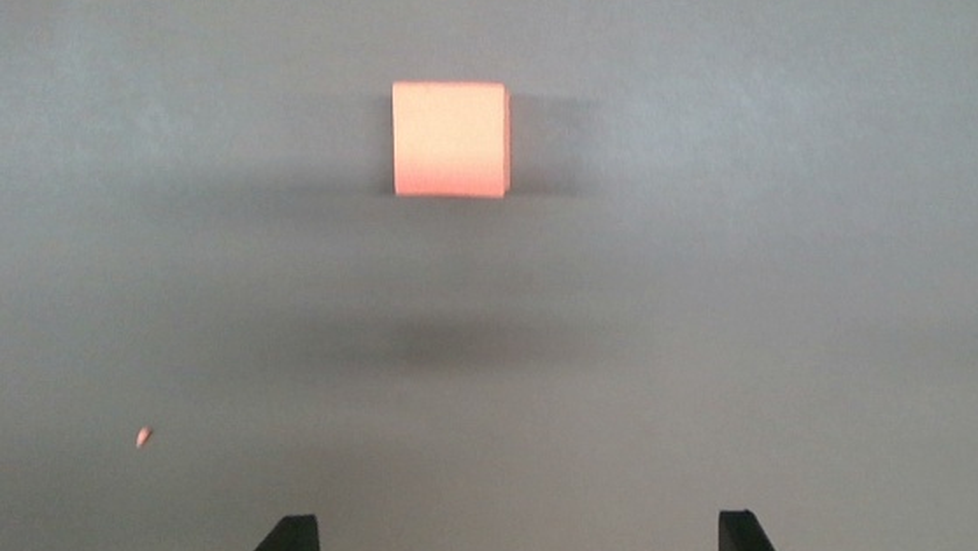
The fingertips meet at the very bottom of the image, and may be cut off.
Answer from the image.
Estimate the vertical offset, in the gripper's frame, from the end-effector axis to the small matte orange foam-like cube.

Up: 11.8 cm

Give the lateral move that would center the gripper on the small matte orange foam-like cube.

Left: 4.9 cm

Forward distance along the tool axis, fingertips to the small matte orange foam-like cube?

Around 21.5 cm

